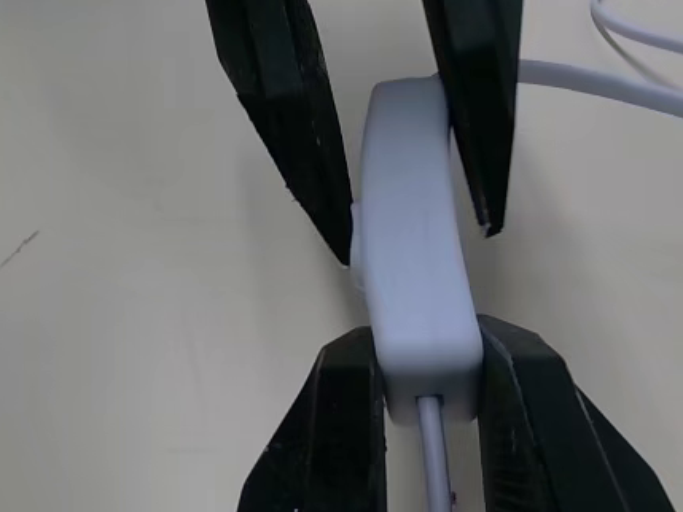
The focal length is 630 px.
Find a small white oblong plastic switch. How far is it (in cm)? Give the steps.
Position in the image: (408, 258)
Endpoints: (356, 261), (459, 246)
Size in pixels = sqrt((459 - 356)**2 + (261 - 246)**2) = 104 px
Physical size ~ 1.5 cm
Depth = focal length * physical size / size in pixels = 630 * 1.5 / 104 = 9.1 cm
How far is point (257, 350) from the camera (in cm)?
17.6
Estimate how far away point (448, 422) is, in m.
0.089
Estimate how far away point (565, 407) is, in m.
0.070
